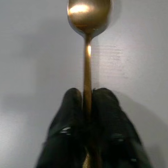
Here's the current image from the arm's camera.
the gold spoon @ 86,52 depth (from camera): 10.7 centimetres
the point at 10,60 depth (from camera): 11.6 centimetres
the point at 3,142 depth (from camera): 10.2 centimetres
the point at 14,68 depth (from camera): 11.4 centimetres
